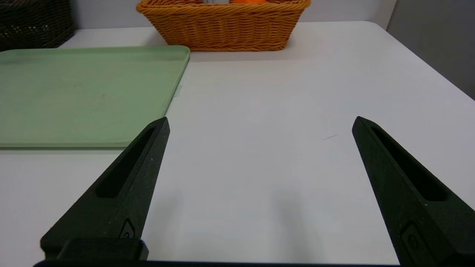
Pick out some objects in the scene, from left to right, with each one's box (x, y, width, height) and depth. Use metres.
1. brown wicker basket: [0, 0, 76, 51], 0.433 m
2. green tray: [0, 46, 190, 102], 0.344 m
3. brown wicker basket: [137, 0, 174, 51], 0.410 m

